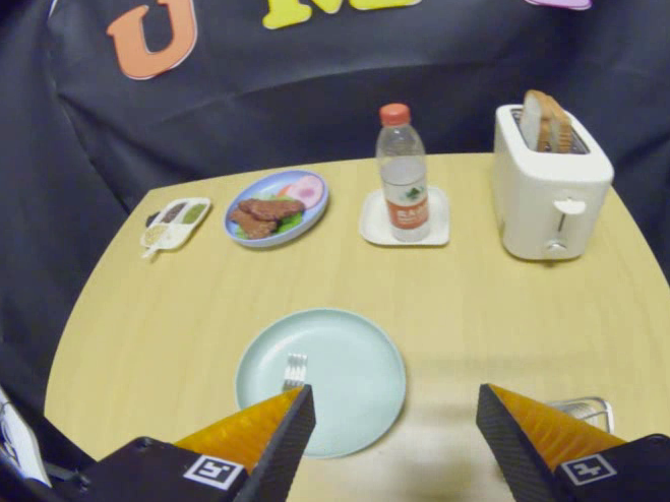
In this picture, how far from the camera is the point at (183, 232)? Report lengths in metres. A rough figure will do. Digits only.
0.63
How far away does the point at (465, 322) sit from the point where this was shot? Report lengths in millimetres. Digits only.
368
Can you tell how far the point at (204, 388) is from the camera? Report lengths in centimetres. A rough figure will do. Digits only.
39
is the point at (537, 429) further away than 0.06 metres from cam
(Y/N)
Y
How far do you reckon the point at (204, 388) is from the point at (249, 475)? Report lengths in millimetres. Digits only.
375
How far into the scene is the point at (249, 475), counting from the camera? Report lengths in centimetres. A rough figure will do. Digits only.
7
